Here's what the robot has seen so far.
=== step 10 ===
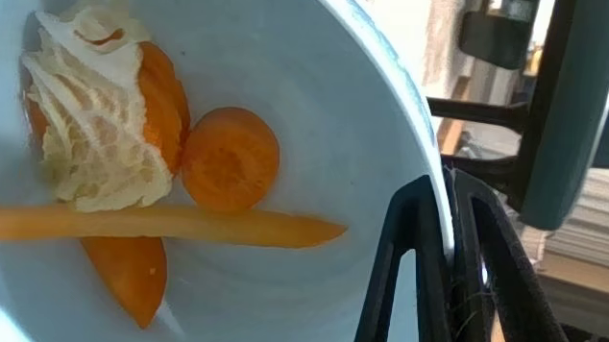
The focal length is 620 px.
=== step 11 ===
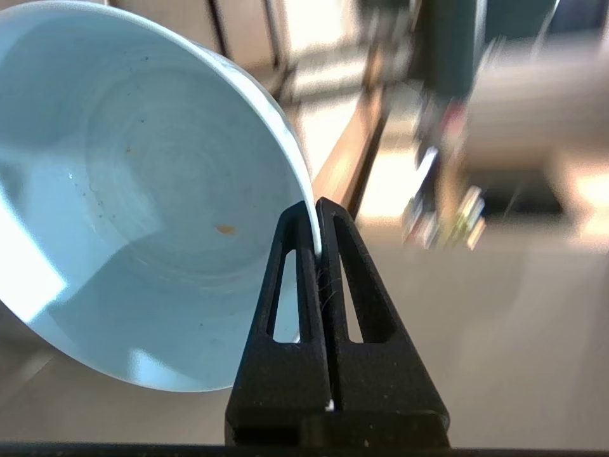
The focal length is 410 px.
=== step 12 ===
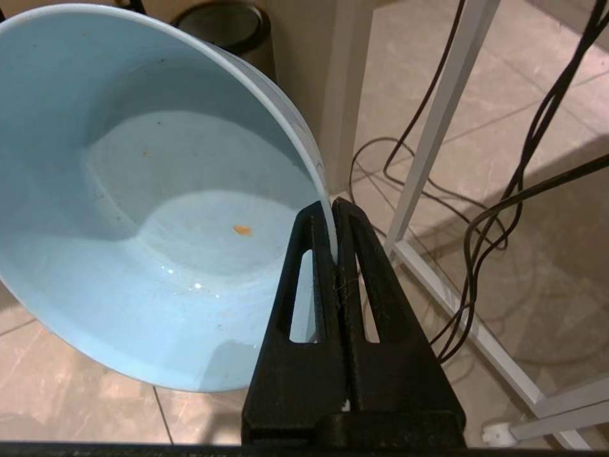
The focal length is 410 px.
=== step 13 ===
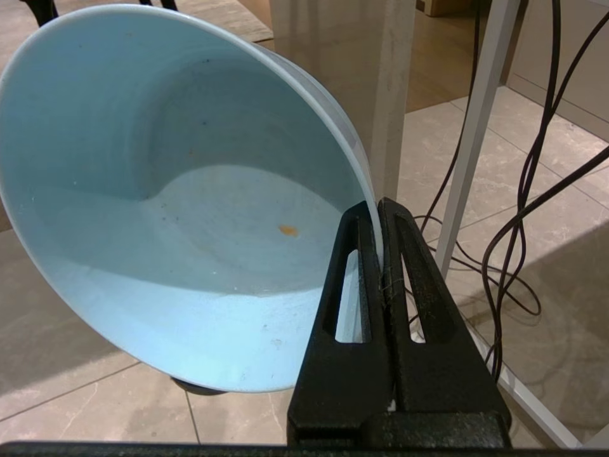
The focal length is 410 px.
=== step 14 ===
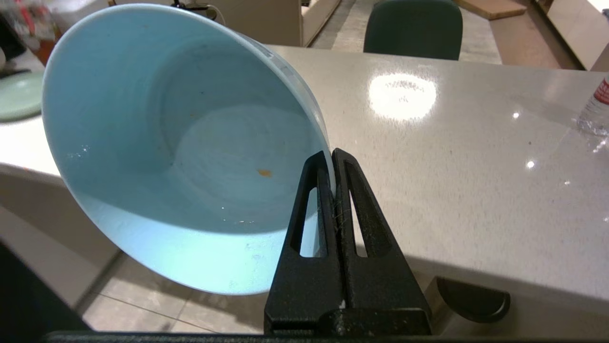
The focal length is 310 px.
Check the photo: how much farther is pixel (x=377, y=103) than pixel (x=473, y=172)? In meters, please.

~0.152 m

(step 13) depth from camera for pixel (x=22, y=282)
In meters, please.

~1.113 m

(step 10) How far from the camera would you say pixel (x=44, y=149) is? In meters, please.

~0.164 m

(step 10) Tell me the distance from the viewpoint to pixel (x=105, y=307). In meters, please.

~0.176 m

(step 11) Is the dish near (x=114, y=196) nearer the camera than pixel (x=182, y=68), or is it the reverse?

Pixel (x=182, y=68)

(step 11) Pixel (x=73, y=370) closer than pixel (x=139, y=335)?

No

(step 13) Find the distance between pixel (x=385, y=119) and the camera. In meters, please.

~0.743 m

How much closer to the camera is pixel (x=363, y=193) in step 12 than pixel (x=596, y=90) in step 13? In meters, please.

0.346 m

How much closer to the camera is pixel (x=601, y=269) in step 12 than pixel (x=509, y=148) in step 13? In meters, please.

0.474 m

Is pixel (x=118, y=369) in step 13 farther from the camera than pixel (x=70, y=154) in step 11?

Yes

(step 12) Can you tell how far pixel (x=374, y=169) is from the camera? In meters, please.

~1.000 m

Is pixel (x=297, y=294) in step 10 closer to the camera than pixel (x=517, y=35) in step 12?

Yes

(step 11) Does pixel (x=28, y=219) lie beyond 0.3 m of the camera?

No

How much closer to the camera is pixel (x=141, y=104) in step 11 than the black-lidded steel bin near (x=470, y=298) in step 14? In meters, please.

0.757 m

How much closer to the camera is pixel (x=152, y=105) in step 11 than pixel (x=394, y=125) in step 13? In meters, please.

0.610 m

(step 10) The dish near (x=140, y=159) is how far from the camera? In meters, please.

~0.157 m

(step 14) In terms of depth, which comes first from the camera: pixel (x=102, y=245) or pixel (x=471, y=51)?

Pixel (x=102, y=245)

